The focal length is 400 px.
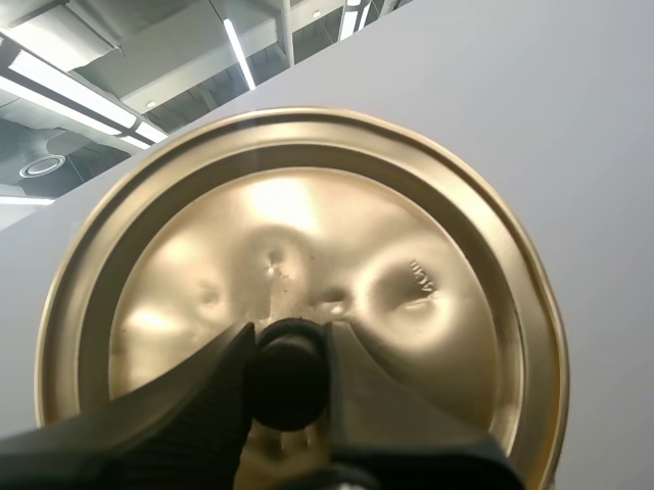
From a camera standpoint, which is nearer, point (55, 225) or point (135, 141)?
point (55, 225)

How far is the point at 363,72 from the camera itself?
20.3 cm

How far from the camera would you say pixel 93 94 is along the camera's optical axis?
46.3cm

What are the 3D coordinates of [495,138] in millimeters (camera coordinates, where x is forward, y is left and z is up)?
(200, -81, 53)

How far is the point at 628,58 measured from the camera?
199 mm

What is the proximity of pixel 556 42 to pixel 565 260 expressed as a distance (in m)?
0.114

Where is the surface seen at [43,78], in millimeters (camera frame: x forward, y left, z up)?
(427, 316, 179)

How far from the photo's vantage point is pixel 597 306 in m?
0.185

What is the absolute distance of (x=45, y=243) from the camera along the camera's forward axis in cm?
19.5

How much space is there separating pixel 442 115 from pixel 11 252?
22.7 cm

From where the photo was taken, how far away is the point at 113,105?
0.475 m

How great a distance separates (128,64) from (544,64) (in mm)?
454

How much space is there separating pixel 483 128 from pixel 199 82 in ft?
1.337

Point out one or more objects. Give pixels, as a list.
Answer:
- lid (308, 235)

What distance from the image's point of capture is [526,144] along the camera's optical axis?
0.651 ft

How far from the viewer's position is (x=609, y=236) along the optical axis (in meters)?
0.189

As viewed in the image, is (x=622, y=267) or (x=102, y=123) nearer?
(x=622, y=267)
